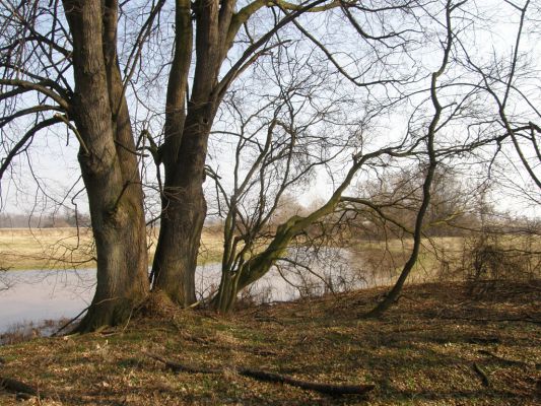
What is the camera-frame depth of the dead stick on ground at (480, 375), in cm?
414.1
